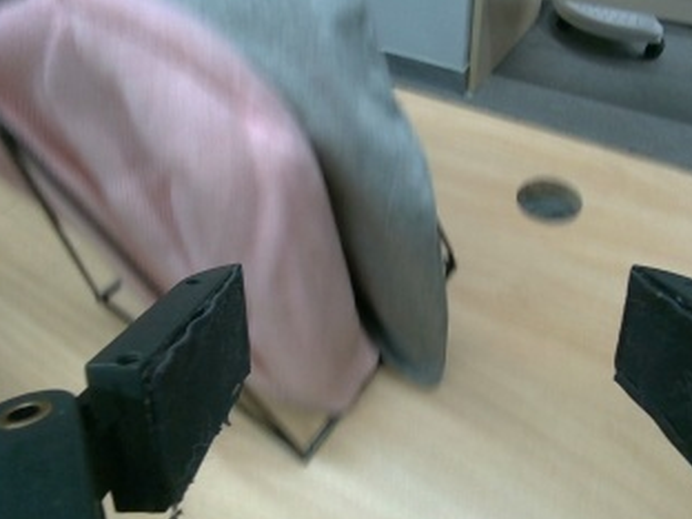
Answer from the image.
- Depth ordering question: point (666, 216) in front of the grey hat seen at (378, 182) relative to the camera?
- no
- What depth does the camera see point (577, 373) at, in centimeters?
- 26.7 centimeters
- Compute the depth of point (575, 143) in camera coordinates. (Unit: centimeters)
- 39.8 centimeters
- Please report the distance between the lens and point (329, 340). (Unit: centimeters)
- 23.2 centimeters
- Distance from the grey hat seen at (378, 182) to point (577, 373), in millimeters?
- 172 millimeters
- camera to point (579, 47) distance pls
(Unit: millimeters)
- 1598 millimeters
